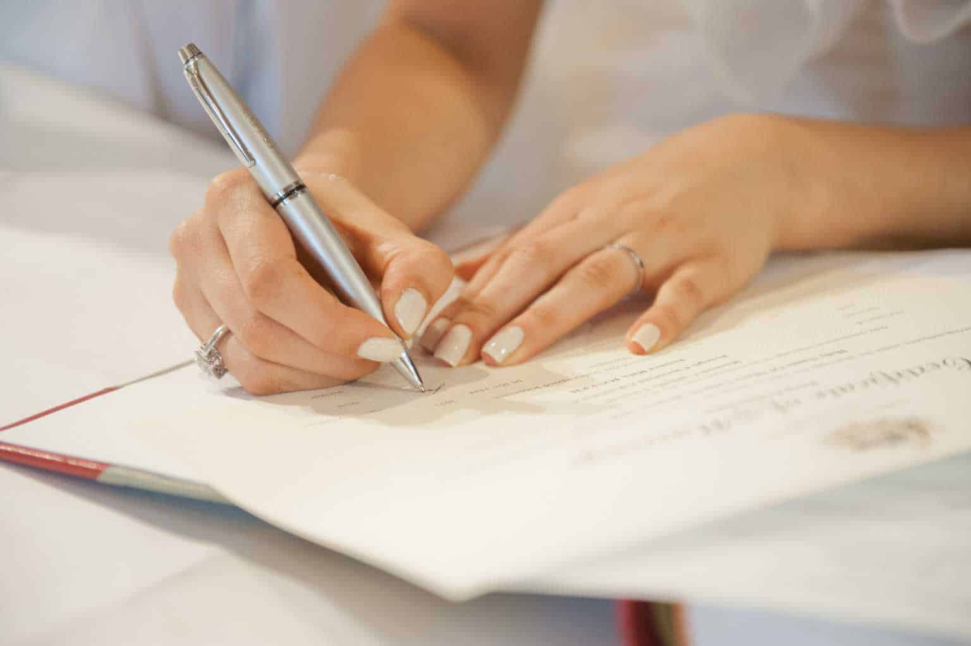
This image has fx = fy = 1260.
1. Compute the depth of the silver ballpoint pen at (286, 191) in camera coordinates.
0.402 metres
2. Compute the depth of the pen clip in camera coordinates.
0.406 metres
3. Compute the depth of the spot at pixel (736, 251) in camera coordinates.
0.472 metres
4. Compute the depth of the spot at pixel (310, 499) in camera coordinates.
0.334 metres
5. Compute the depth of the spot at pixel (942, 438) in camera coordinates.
0.335 metres
